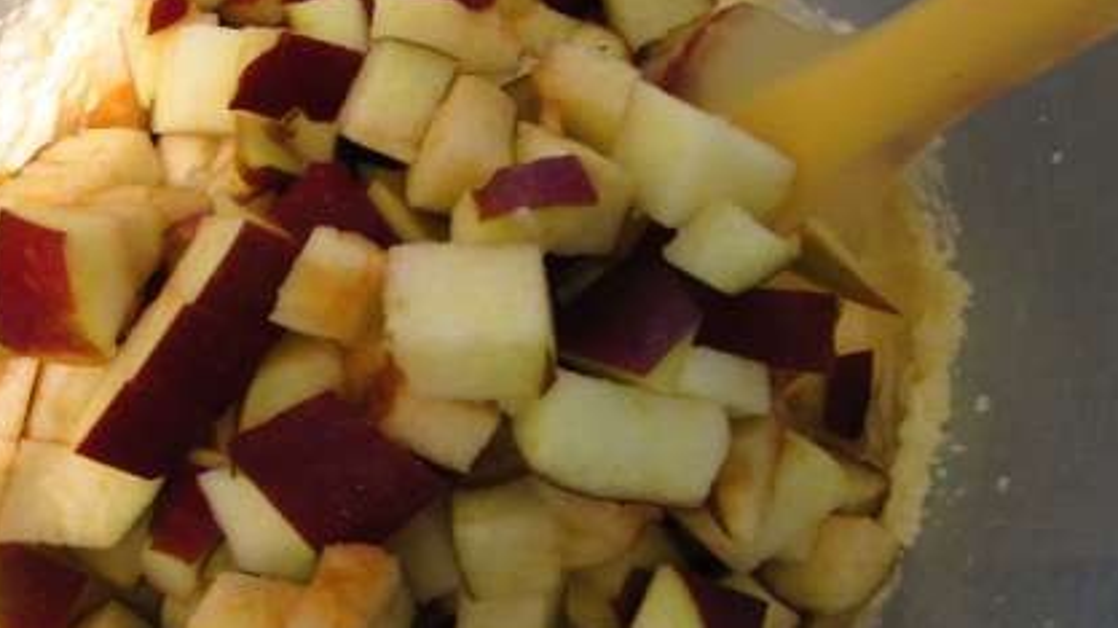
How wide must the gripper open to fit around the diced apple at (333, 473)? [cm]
1.6
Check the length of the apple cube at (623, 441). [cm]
2.4
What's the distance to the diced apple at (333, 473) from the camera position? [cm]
26.3
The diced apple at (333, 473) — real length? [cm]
2.3
